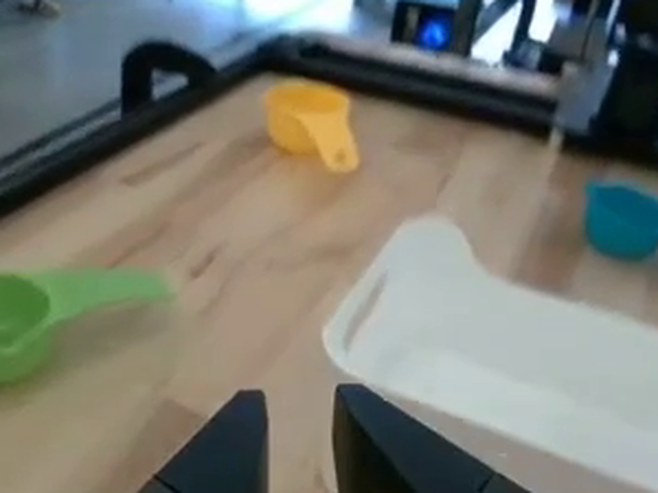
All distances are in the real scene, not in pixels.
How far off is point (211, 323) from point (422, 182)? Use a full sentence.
Point (422, 182) and point (211, 323) are 27.7 cm apart.
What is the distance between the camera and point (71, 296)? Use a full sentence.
The range from the camera to point (71, 296) is 37.7 cm.
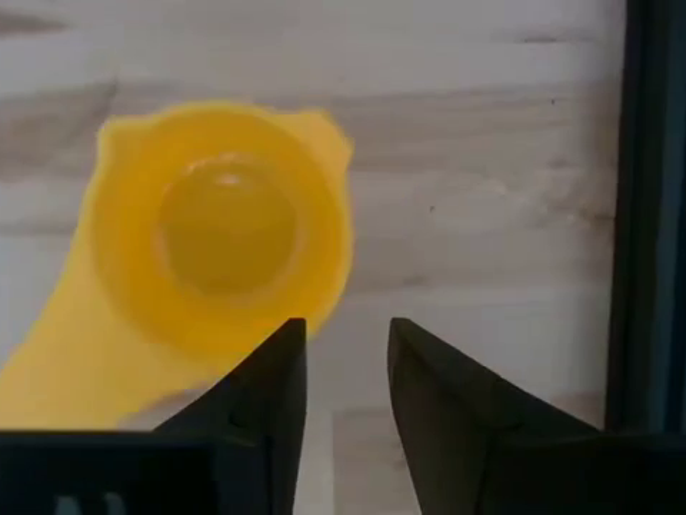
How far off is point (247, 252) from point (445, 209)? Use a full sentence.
Point (445, 209) and point (247, 252) are 7.3 cm apart.
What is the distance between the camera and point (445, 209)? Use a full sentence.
The range from the camera to point (445, 209) is 17.3 cm.
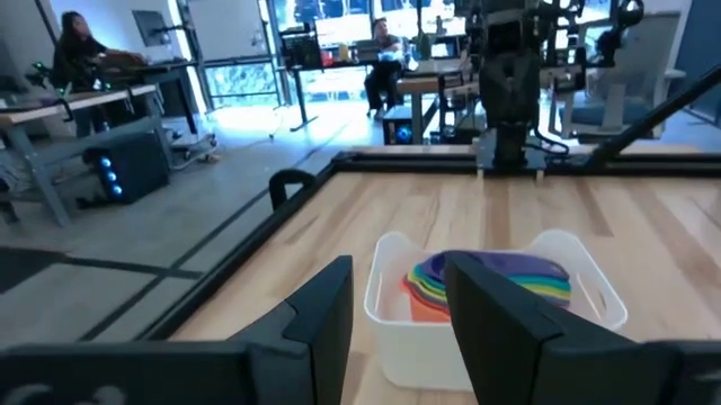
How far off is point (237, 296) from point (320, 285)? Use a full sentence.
Point (320, 285) and point (237, 296) are 44.9 cm apart.
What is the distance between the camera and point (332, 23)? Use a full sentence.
The range from the camera to point (332, 23) is 420.0 cm.
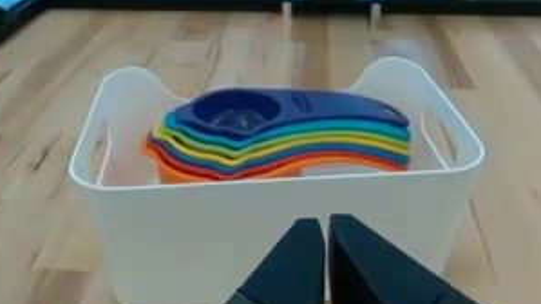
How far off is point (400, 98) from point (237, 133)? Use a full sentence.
Point (237, 133) and point (400, 98) are 13.0 cm apart.
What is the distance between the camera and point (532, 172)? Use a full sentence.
The range from the camera to point (532, 172) is 43.2 cm.
